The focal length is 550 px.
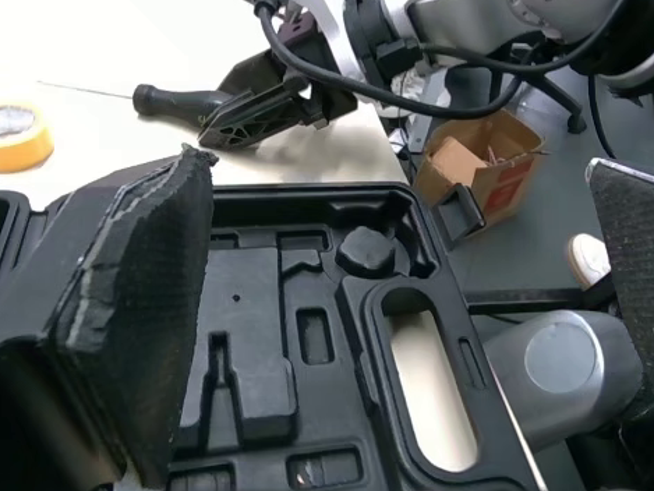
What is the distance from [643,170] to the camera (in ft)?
0.270

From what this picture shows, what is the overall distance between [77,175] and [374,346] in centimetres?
22.2

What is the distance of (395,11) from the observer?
29.1 cm

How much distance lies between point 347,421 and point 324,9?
8.37 inches

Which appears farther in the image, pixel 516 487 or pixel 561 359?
pixel 561 359

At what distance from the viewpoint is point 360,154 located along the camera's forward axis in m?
0.389

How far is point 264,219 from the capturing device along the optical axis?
0.975ft

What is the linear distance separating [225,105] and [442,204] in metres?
0.151

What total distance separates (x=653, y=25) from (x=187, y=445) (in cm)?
31.8

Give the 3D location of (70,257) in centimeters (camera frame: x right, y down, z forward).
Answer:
(-2.8, 0.1, 6.3)

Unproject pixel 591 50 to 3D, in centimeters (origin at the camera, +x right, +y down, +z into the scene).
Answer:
(15.0, -11.1, 29.3)

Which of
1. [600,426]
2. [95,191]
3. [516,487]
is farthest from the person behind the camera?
[600,426]

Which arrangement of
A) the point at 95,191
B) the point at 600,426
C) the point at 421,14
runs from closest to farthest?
the point at 95,191
the point at 421,14
the point at 600,426

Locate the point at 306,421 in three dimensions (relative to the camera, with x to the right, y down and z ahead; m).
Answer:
(-0.008, 0.072, 0.230)

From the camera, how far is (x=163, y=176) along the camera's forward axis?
3.19 inches

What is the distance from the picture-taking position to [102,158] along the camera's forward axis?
361mm

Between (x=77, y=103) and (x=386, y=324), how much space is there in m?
0.288

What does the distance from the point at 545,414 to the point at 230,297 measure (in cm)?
30.4

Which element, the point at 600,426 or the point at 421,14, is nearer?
the point at 421,14

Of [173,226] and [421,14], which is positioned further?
[421,14]

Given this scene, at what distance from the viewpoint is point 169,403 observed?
0.256 ft

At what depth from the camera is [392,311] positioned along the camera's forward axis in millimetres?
277

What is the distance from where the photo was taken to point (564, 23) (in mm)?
282
